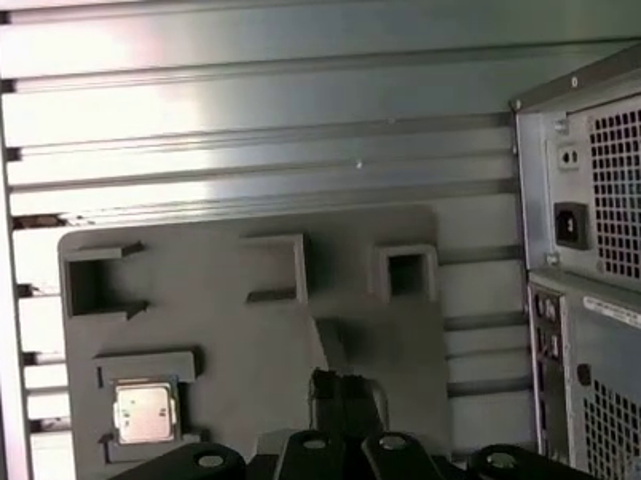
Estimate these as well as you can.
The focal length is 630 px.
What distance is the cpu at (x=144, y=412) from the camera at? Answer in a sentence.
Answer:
That's 36 cm.
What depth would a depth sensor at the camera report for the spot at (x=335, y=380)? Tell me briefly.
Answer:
Depth: 16 cm.
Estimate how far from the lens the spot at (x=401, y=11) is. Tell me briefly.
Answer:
37 cm, roughly.
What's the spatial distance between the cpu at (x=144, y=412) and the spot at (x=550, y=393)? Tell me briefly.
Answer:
~22 cm
